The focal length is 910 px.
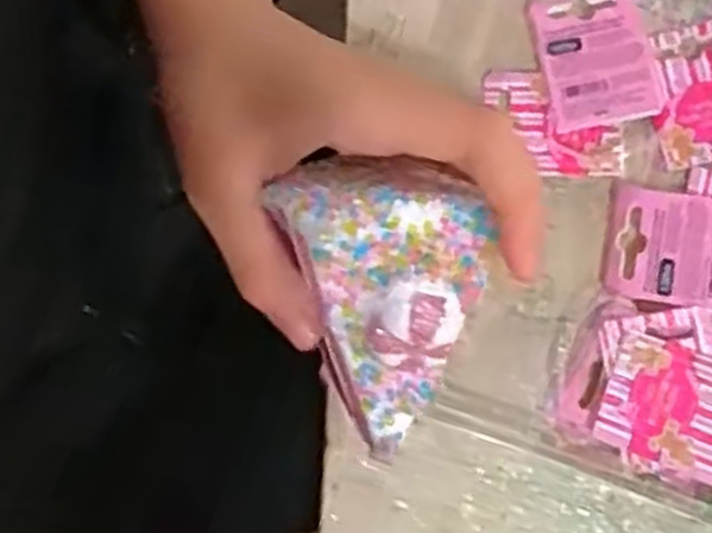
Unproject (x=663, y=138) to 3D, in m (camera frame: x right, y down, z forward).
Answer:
(0.129, -0.053, 0.370)

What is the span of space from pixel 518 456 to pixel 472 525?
3.3 centimetres

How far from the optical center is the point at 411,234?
256 millimetres

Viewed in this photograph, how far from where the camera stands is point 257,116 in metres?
0.274

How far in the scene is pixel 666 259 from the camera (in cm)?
35.9

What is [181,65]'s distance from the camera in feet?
0.937

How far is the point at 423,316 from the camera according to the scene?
0.256 metres

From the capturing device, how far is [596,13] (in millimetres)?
369

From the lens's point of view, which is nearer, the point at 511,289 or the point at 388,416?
the point at 388,416

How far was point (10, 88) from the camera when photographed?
39.5 centimetres

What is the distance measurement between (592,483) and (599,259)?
0.090 metres

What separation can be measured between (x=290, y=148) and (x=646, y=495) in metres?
0.208

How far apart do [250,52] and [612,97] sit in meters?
0.167

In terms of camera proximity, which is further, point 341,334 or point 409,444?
point 409,444

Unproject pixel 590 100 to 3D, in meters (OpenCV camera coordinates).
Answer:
(0.098, -0.070, 0.372)

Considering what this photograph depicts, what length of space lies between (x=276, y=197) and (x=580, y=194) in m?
0.159

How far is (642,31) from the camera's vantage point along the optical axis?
0.371 m

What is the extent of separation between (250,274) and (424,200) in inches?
2.28

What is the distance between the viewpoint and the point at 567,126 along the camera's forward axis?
0.375 meters

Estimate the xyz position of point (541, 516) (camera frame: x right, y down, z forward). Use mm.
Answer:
(75, 100, 373)

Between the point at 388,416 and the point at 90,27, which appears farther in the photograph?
the point at 90,27
